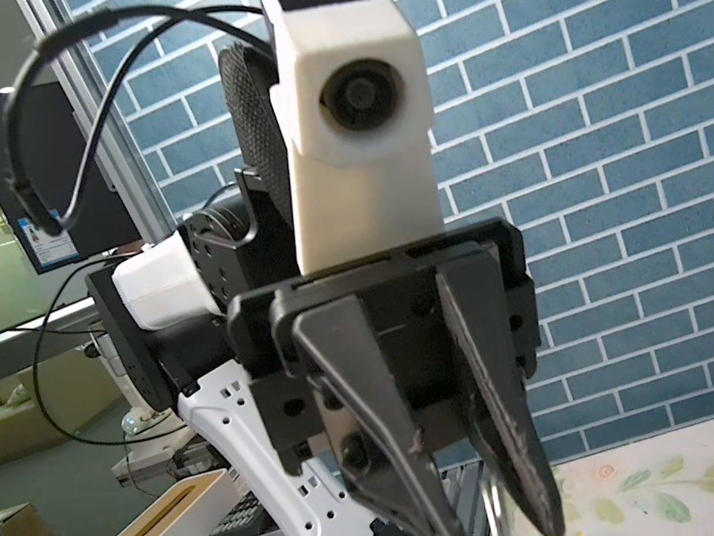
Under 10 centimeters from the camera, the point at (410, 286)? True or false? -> false
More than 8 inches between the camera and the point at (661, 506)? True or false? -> true
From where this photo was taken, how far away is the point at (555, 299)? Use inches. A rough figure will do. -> 26 inches
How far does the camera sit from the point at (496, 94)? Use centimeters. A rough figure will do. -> 63 centimeters
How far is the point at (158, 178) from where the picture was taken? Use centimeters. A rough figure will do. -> 81 centimeters
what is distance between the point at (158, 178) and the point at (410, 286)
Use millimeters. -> 708 millimeters
